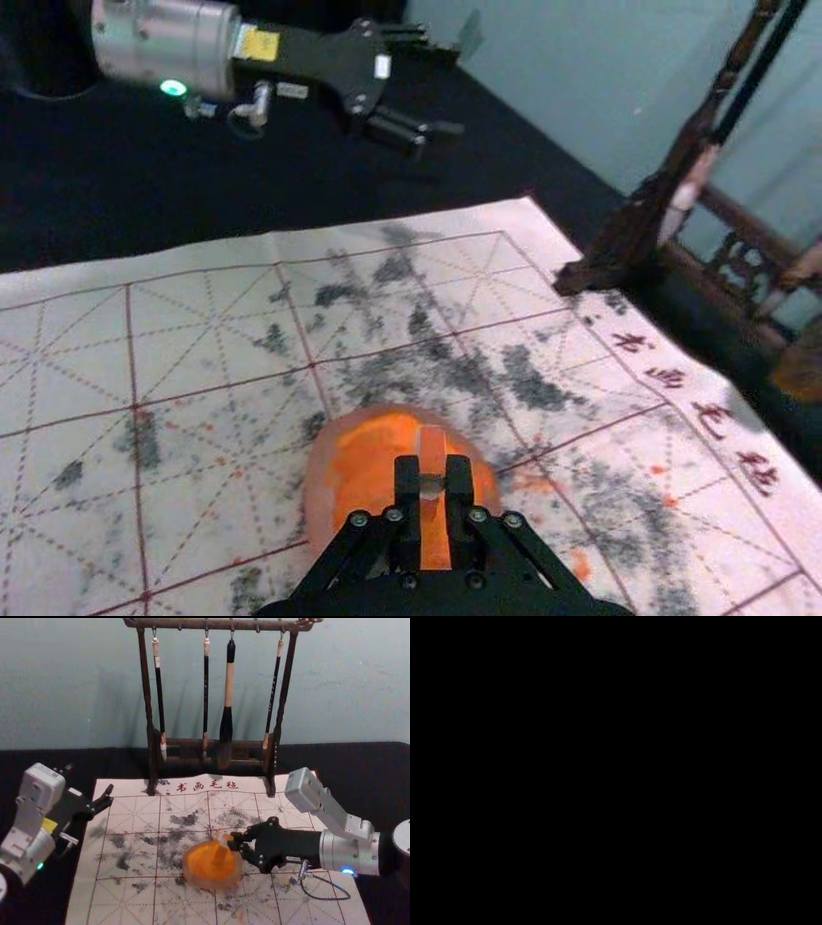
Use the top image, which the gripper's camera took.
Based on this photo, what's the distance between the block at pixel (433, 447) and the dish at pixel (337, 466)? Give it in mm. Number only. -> 107
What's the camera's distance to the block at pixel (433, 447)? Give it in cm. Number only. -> 15.5
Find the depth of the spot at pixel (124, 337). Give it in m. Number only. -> 0.304
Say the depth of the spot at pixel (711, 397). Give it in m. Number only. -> 0.315
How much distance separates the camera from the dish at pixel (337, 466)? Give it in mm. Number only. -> 247
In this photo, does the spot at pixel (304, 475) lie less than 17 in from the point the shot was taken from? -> Yes.
